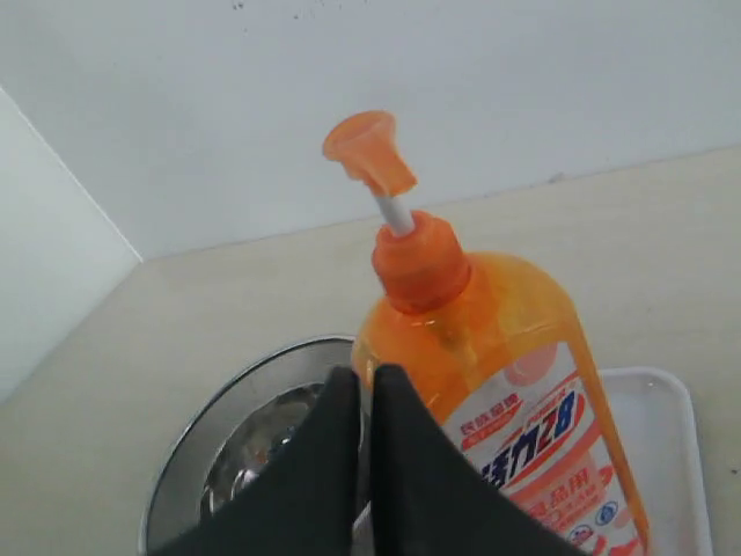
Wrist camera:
With respect to the gripper, is the bottle at (482,329) located on the left or on the right? right
What's the forward offset of the bottle at (482,329) from the fingertips along the tool axis? Report lengths in cm. 9.4 cm
